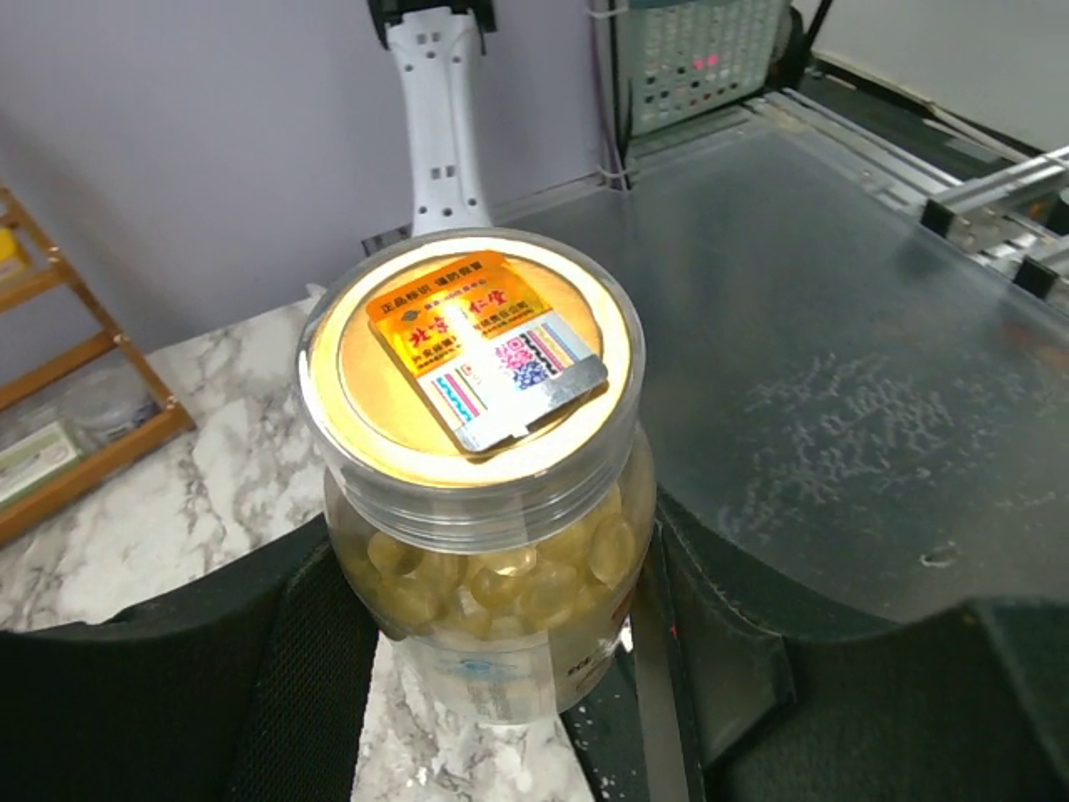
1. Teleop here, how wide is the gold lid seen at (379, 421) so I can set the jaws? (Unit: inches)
1.3
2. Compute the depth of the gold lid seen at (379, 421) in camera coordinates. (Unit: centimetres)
6.6
